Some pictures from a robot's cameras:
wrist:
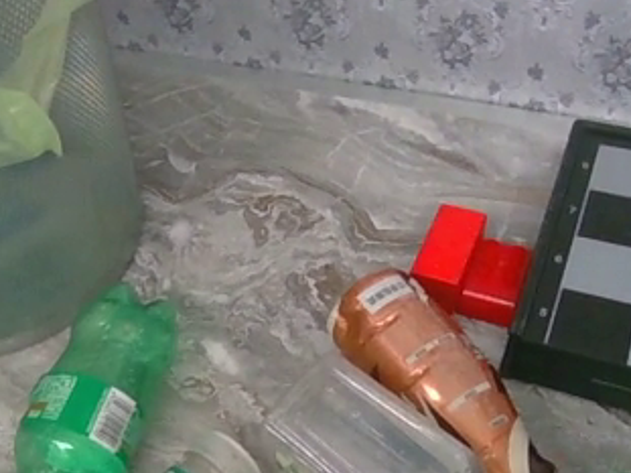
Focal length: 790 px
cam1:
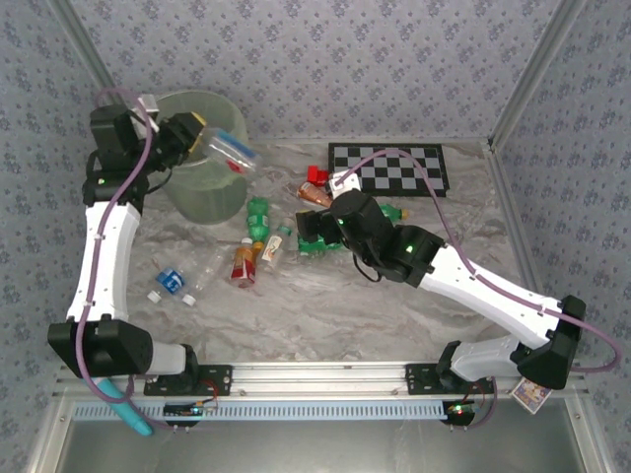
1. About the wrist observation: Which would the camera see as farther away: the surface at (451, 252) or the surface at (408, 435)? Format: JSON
{"answer": "surface at (451, 252)"}
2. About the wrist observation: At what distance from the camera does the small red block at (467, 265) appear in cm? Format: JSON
{"answer_cm": 48.4}
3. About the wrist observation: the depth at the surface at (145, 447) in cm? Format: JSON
{"answer_cm": 43.6}
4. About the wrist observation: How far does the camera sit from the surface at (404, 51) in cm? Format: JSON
{"answer_cm": 64.1}
